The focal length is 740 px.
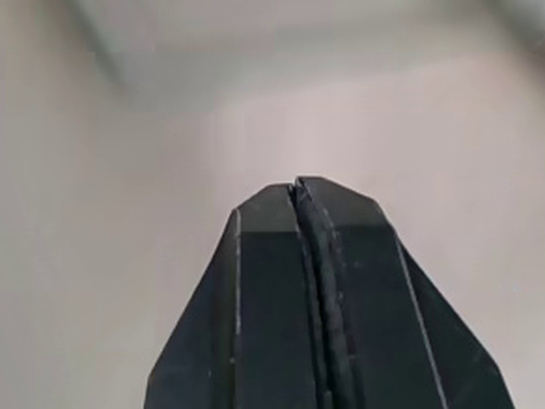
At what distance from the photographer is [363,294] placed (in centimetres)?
6.9

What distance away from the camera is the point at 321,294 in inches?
2.80

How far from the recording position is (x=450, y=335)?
0.220ft

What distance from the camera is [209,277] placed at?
0.075m

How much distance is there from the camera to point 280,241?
0.075m

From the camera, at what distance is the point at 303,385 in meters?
0.061

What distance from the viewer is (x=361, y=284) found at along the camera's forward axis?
2.74 inches

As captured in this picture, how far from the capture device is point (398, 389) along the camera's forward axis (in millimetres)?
62

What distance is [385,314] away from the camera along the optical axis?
67 millimetres
